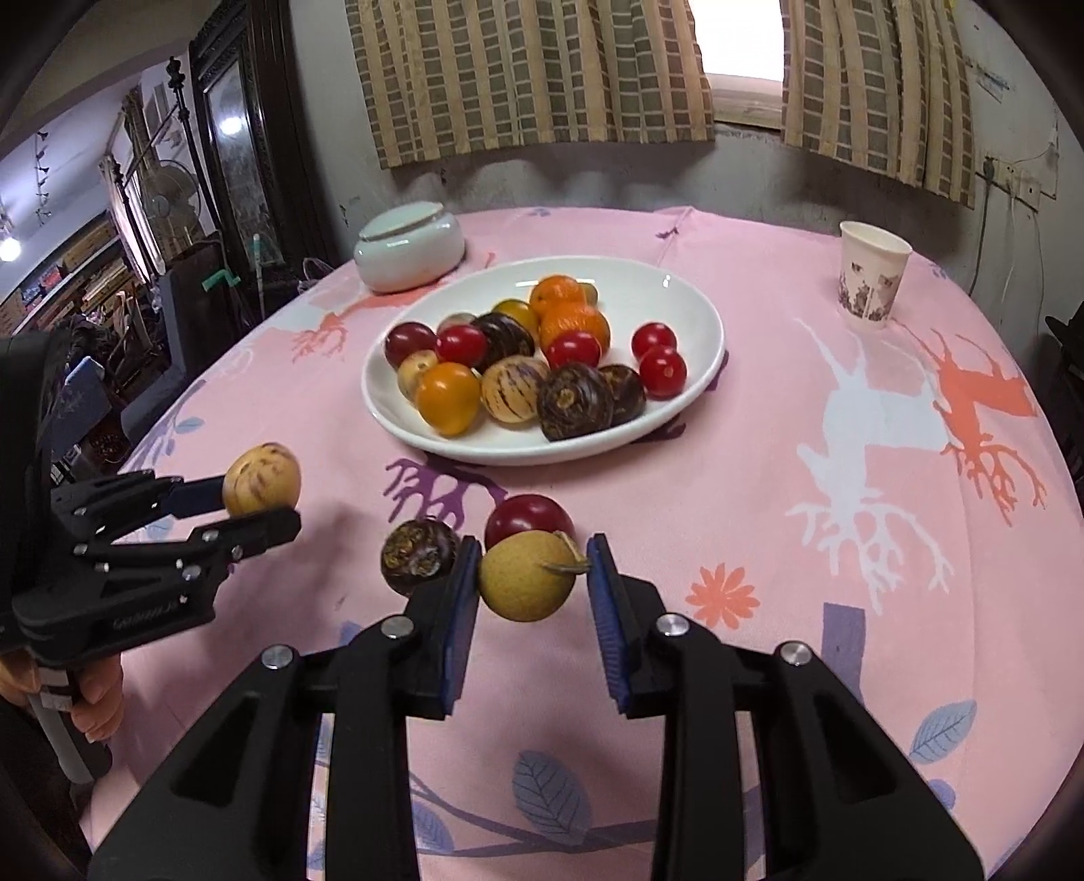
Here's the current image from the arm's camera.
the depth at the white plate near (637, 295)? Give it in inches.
12.9 in.
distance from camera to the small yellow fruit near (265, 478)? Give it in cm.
15.7 cm.
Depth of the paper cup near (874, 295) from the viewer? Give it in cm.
25.2 cm.
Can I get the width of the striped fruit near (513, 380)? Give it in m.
0.033 m.
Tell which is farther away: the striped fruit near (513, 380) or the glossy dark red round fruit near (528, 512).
The striped fruit.
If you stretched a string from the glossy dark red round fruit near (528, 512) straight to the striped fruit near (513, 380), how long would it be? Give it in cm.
8.3 cm.
